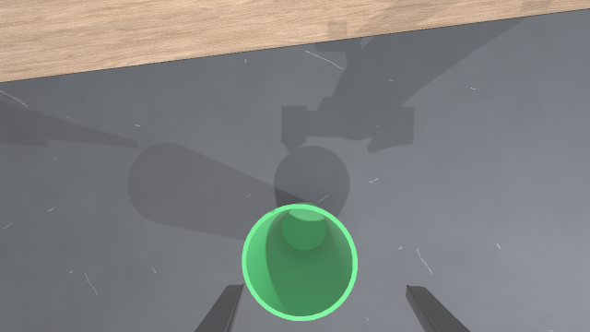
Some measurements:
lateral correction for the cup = 11 mm to the left
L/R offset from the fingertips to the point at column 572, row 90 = 265 mm to the right
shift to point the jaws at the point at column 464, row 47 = 160 mm to the right and 138 mm up
